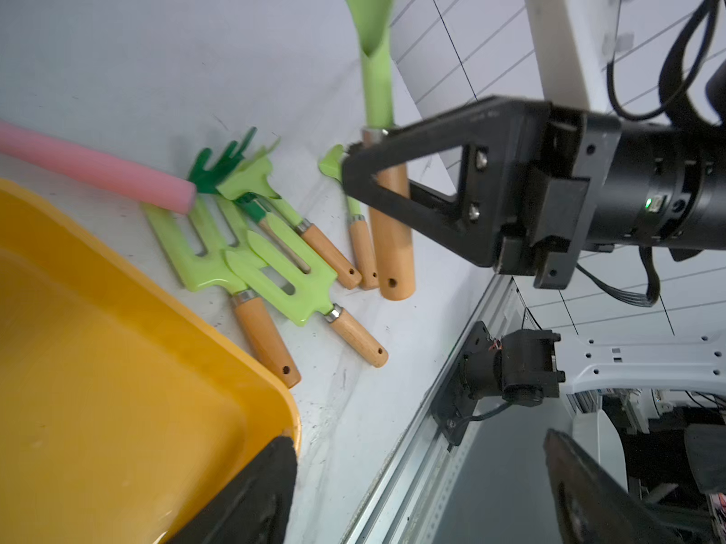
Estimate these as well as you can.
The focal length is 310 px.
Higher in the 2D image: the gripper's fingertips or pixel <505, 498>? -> The gripper's fingertips
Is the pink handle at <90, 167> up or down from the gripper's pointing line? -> Up
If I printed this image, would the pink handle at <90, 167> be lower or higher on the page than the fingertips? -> Higher
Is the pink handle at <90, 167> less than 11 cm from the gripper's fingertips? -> No
